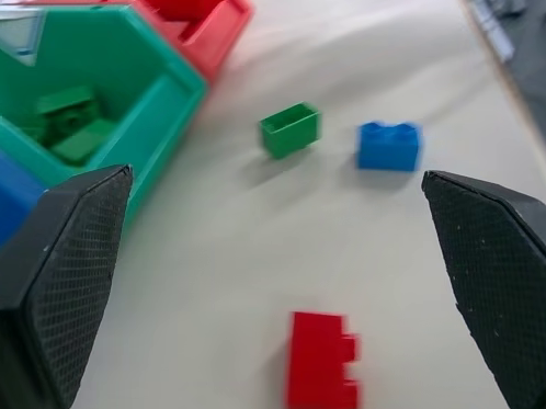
the green block at pixel (287, 131) overall length = 3.7 cm.
the green block at pixel (287, 131) measured width = 2.4 cm.
the blue block at pixel (387, 147) width across = 3.1 cm.
closer one (the blue block at pixel (387, 147), the red block at pixel (319, 386)) = The red block.
the green block at pixel (287, 131) camera depth = 24.8 cm.
